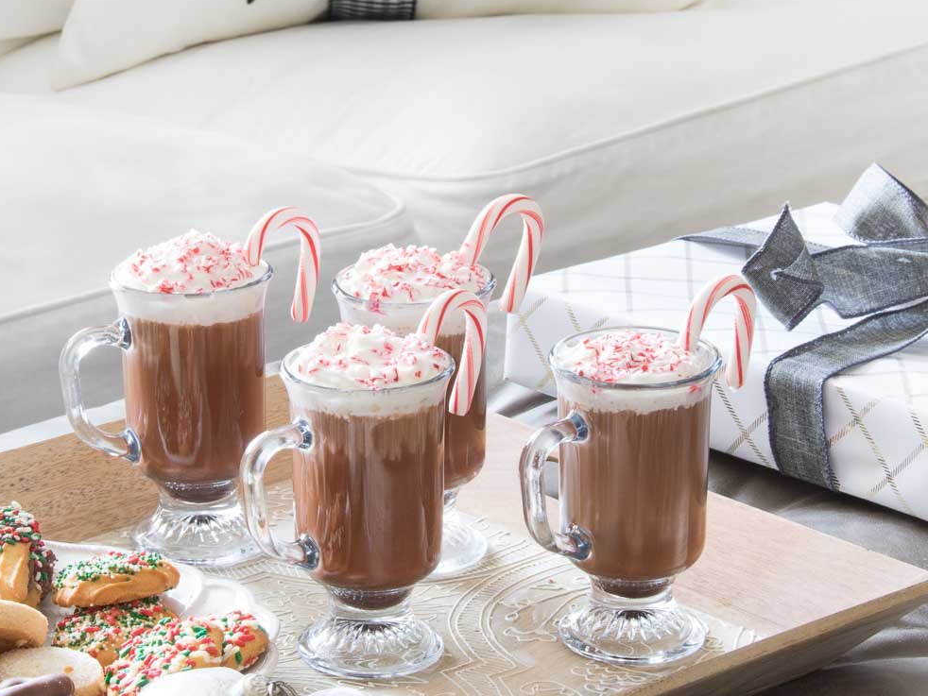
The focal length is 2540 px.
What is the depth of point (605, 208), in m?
1.721
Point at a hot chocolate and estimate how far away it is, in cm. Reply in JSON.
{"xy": [360, 492], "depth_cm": 103.9}
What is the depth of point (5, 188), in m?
1.501
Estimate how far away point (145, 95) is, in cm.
186.9
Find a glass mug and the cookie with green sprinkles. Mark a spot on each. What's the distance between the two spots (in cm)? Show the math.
Glass mug: pixel (627, 503), depth: about 104.2 cm
Cookie with green sprinkles: pixel (113, 580), depth: about 104.2 cm
Gap in the image plane: about 21.3 cm
Depth gap = 104.2 - 104.2 = 0.0 cm
Straight-line distance = sqrt(gap in the image plane^2 + depth gap^2) = sqrt(21.3^2 + 0.0^2) = 21.3 cm
